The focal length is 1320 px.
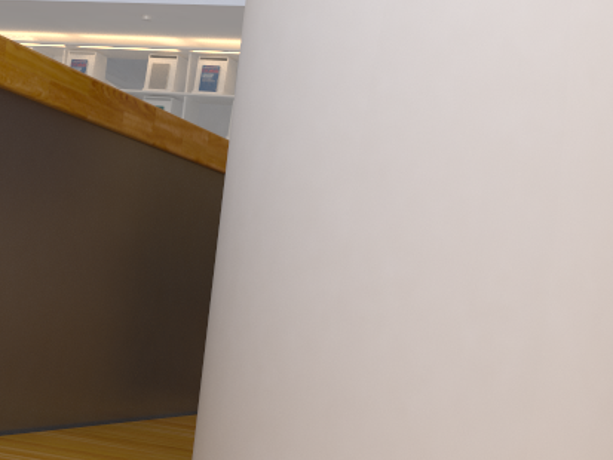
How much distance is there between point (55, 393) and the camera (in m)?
1.51

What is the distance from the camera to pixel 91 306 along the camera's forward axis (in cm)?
158

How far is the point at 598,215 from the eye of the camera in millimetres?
1061

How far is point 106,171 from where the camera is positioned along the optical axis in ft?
5.23

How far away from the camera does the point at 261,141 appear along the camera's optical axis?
44.9 inches

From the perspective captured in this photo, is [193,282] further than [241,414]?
Yes

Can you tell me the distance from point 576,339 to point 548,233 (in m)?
0.09

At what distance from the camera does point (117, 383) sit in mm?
1679

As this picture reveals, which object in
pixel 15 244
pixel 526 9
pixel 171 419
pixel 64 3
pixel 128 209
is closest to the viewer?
pixel 526 9

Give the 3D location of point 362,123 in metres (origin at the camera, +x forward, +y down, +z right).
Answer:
(1.07, -0.08, 0.04)

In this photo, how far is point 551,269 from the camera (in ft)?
3.43

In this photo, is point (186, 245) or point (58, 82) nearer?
point (58, 82)

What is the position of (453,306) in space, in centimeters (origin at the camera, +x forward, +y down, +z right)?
(104, 6, 11)

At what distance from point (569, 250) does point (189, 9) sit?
831 centimetres

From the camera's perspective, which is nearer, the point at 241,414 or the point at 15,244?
the point at 241,414

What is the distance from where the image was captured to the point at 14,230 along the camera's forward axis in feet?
4.56

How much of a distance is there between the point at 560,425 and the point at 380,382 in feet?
0.47

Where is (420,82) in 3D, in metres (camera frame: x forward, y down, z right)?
(1.05, -0.11, 0.09)

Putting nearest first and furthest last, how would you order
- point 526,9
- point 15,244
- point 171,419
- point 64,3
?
1. point 526,9
2. point 15,244
3. point 171,419
4. point 64,3

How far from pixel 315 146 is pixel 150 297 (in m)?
0.72

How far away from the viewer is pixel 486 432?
103cm

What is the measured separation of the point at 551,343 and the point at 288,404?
213 millimetres

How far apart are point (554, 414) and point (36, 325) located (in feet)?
2.11
